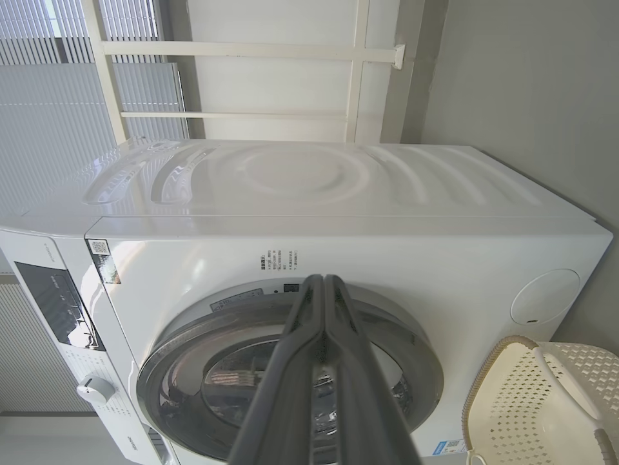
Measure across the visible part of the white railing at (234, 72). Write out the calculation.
Actual size ≈ 81.1 cm
Edges: (98, 72), (361, 72)
Size in the image = 361 - 98 = 263 px
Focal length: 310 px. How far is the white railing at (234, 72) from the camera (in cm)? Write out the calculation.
Distance from the camera = focal length · actual size / size in the image = 310 · 81.1 / 263 = 95.6 cm
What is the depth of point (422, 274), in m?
0.40
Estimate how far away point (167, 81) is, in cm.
101.1
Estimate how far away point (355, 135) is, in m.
1.13
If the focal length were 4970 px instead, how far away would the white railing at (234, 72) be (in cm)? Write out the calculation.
Distance from the camera = focal length · actual size / size in the image = 4970 · 81.1 / 263 = 1532.6 cm
